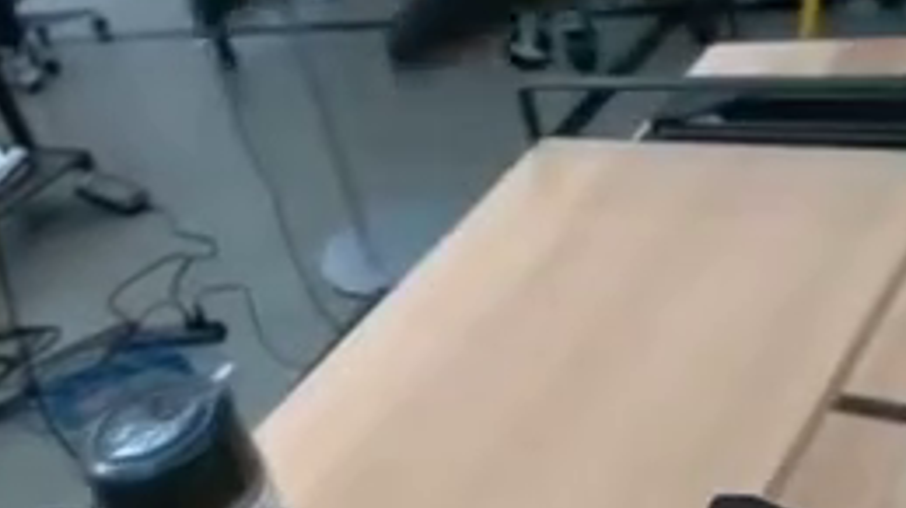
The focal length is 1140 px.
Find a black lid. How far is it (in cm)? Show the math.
Location: (173, 467)
Opposite edges: (94, 493), (242, 428)
Size in pixels = √((242 − 94)² + (493 − 428)²) = 162 px
Physical size ≈ 4.1 cm
Depth = focal length × physical size ÷ size in pixels = 1140 × 4.1 ÷ 162 = 28.9 cm
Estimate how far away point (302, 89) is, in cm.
336.3
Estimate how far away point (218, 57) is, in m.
3.790
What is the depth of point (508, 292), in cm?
48.9
